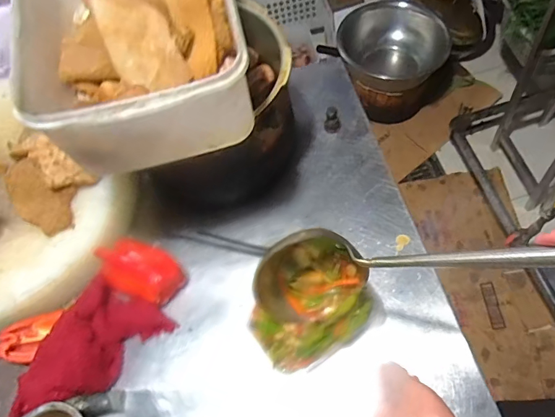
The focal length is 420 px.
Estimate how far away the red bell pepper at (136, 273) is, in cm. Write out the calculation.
Edges: (96, 254), (186, 283)
Physical span ≈ 12.9 cm
Span in the image = √((186 − 96)² + (283 − 254)²) = 95 px
Depth = focal length × physical span ÷ span in the image = 420 × 12.9 ÷ 95 = 57.0 cm
